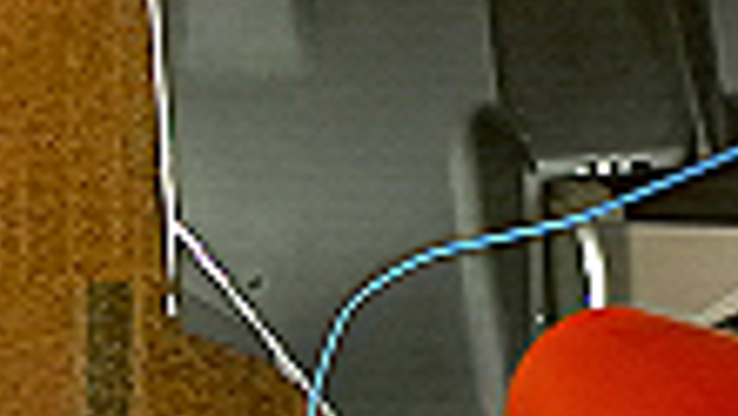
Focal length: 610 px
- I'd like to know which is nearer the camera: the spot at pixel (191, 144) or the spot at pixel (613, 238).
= spot at pixel (613, 238)
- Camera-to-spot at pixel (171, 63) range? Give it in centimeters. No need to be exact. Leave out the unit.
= 41
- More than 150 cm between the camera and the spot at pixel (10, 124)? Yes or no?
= No.
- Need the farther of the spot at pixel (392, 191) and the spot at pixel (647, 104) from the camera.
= spot at pixel (647, 104)
